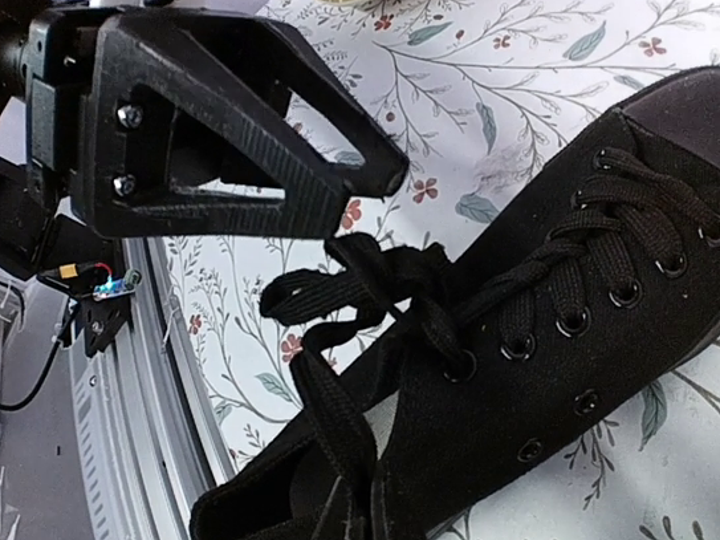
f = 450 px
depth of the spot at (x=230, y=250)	29.2 cm.
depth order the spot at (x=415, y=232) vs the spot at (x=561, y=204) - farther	The spot at (x=415, y=232).
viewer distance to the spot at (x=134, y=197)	11.9 cm.
